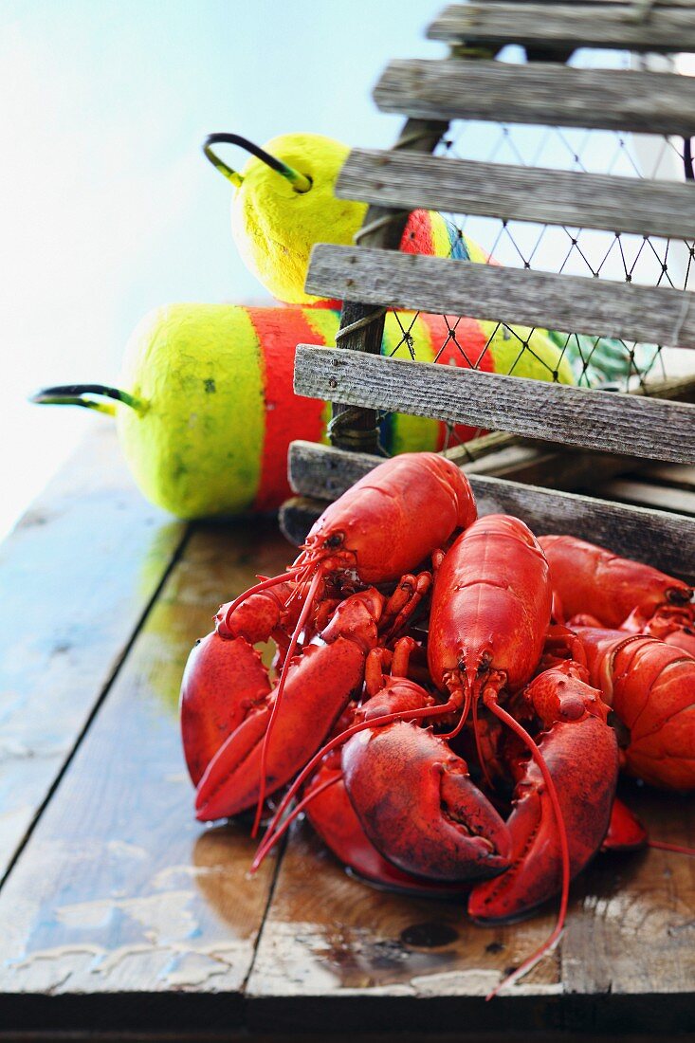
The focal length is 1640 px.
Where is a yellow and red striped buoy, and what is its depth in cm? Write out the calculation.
Position in the image: (248, 399)
Edge pixels: (35, 399), (553, 345)
Apparent span = √((553 − 35)² + (399 − 345)²) = 521 px
Physical span ≈ 42.0 cm
Distance from the camera = focal length × physical span ÷ apparent span = 1640 × 42.0 ÷ 521 = 132.2 cm
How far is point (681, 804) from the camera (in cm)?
97.6
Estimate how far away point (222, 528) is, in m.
1.403
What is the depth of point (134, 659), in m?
1.181
